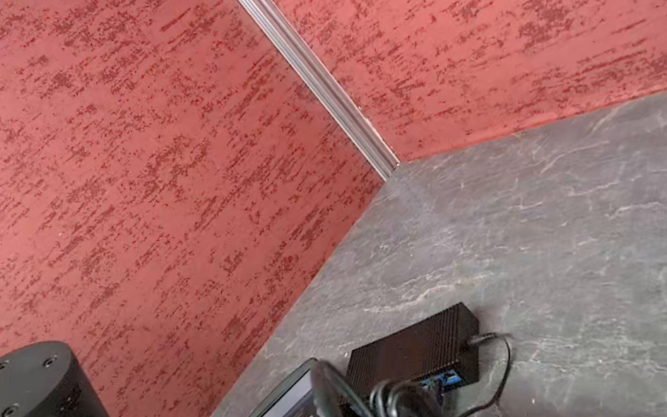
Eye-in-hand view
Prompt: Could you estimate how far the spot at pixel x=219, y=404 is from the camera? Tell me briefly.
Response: Roughly 788mm.

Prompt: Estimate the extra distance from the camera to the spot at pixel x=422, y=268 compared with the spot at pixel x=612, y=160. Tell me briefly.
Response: Approximately 115mm.

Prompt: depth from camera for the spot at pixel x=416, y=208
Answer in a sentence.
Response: The depth is 720mm.

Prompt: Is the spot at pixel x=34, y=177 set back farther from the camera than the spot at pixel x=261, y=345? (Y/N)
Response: N.

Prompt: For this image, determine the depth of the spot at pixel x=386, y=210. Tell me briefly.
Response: Depth: 793mm.

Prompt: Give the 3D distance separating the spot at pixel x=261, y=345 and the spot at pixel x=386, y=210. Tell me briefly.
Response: Roughly 310mm.

